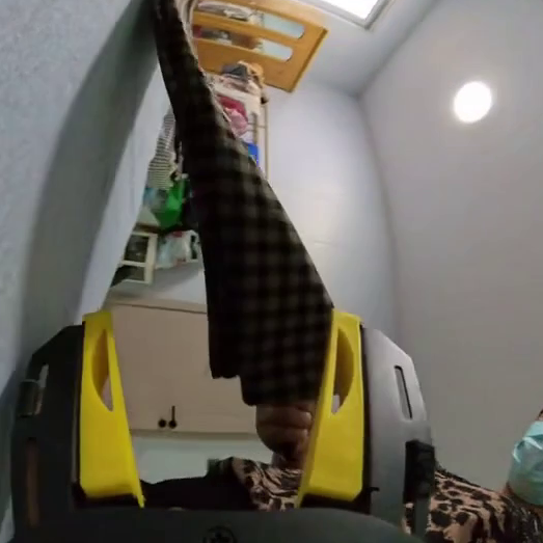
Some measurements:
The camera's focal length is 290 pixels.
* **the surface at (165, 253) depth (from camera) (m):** 2.29
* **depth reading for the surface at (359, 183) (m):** 3.90
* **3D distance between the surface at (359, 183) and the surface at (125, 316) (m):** 3.34
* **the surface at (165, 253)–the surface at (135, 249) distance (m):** 0.25
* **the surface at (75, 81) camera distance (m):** 0.14
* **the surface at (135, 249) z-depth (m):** 2.20
